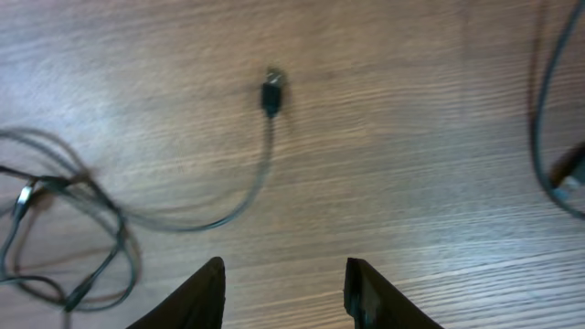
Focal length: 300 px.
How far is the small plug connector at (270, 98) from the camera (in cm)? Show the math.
Real span ≈ 3.3 cm
Edges: (268, 116), (275, 69)
Apparent span = √((275 − 268)² + (116 − 69)²) = 48 px
Distance from the camera = focal length × real span / apparent span = 300 × 3.3 / 48 = 20.6 cm
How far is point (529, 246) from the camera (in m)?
0.24
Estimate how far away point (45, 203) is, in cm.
22.4
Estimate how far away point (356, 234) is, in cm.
23.4
